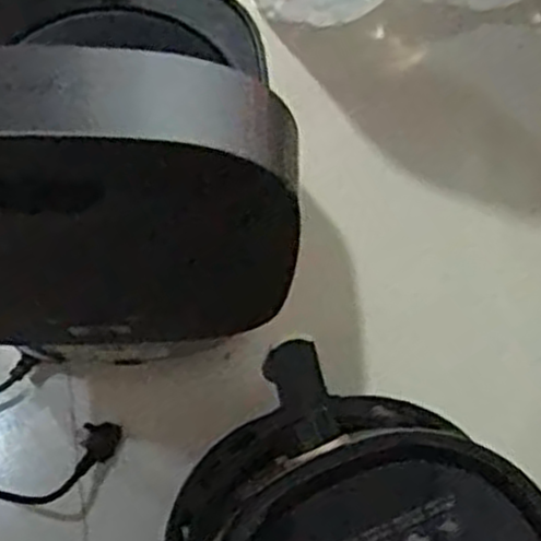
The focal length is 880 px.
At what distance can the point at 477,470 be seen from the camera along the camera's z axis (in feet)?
1.593

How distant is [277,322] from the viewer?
78.1 centimetres

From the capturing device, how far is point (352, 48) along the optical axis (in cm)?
92.0

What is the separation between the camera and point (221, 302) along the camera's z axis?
1.813 ft

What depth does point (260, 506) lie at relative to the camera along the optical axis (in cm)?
49.2

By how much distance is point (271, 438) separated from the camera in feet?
2.000

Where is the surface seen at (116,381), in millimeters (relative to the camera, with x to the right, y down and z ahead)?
(-139, 102, 785)

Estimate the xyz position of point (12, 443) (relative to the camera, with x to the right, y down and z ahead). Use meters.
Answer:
(-0.231, 0.155, 0.772)

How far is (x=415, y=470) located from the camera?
1.596 feet

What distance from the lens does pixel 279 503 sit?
49.1 centimetres

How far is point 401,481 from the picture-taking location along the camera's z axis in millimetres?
485

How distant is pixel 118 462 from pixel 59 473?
0.053m

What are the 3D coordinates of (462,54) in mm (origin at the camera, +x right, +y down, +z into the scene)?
(198, -222, 920)
